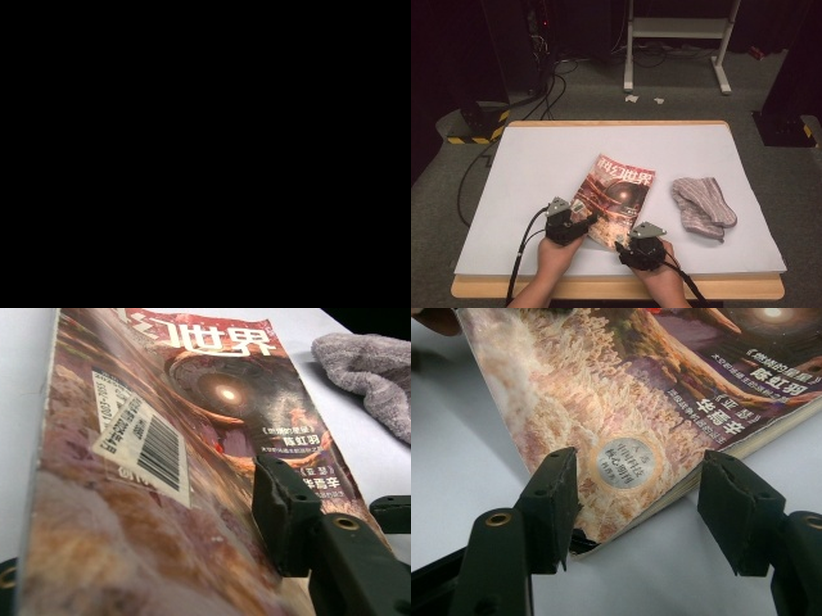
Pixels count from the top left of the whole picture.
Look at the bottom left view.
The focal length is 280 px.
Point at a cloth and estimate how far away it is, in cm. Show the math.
Pixel: (393, 379)
Opposite edges: (382, 422), (397, 339)
Size in pixels = sqrt((397 - 382)**2 + (422 - 339)**2) = 84 px
True size ~ 7.6 cm
Distance = focal length * true size / size in pixels = 280 * 7.6 / 84 = 25.3 cm
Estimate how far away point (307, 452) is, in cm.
18.5
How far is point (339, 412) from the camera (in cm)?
25.8
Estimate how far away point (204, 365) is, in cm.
22.2
